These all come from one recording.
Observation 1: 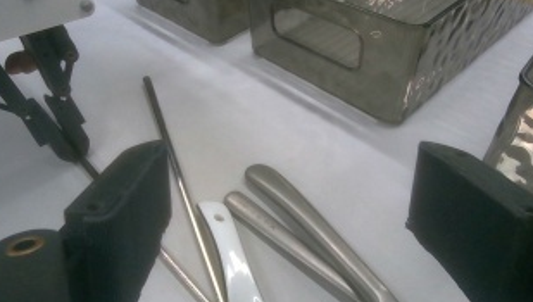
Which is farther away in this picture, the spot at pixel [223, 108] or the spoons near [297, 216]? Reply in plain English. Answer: The spot at pixel [223, 108] is further.
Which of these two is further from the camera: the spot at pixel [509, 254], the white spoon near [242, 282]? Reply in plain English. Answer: The white spoon near [242, 282] is farther.
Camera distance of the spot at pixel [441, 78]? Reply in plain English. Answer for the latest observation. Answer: It's roughly 27.2 cm from the lens.
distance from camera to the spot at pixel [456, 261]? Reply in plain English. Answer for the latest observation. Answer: That's 8.5 cm.
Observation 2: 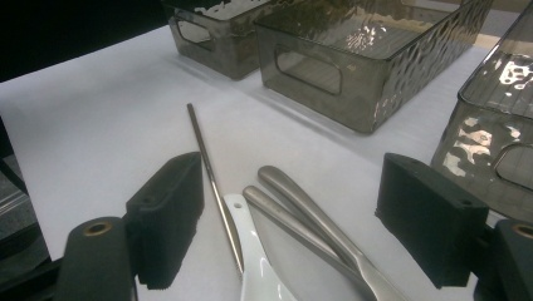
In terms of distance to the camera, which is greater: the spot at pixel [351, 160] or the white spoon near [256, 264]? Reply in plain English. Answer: The spot at pixel [351, 160] is further.
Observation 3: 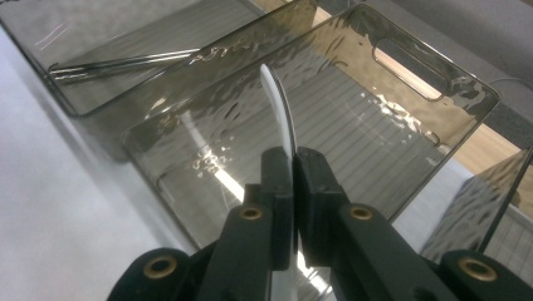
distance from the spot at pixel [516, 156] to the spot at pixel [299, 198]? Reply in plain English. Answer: Approximately 23.7 cm.
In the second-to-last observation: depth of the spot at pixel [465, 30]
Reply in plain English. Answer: Depth: 30.5 cm.
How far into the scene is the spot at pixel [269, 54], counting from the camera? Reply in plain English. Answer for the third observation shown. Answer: Roughly 22.3 cm from the viewpoint.
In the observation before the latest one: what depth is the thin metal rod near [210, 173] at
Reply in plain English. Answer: It's about 24.3 cm away.
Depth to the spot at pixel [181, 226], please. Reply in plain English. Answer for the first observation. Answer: The spot at pixel [181, 226] sits about 21.6 cm away.
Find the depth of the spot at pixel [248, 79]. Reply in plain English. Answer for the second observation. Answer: Its depth is about 35.0 cm.
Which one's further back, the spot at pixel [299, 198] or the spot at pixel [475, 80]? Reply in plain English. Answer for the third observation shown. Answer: The spot at pixel [475, 80] is further.
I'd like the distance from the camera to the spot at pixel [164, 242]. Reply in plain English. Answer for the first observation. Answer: It's about 21.0 cm away.
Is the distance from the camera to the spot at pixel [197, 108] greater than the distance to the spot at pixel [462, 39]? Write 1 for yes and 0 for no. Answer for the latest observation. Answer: 0
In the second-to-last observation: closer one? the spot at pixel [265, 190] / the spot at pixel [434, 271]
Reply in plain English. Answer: The spot at pixel [434, 271].
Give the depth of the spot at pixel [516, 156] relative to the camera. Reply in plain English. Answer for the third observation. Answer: Approximately 22.3 cm.
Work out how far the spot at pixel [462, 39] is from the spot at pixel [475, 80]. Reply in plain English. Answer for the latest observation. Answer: About 156.8 cm, straight-line.
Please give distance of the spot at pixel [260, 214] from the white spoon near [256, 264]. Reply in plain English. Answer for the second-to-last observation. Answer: I'd say 3.8 cm.
